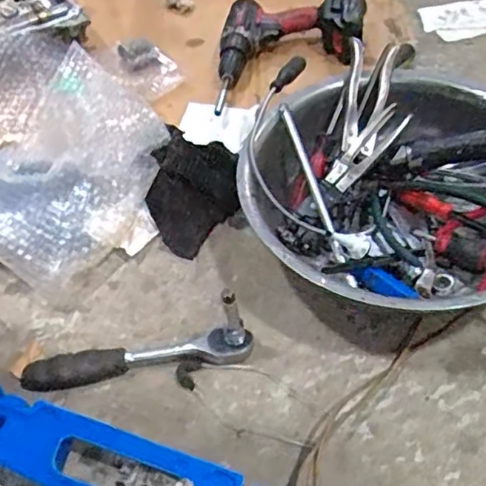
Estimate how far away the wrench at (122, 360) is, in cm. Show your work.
Opposite edges: (20, 385), (237, 304)
Actual size across the line of sight ≈ 24.5 cm
Size in the image = √((237 − 20)² + (385 − 304)²) = 232 px
Focal length ≈ 580 px
Depth = focal length × actual size / size in the image = 580 × 24.5 / 232 = 61.2 cm
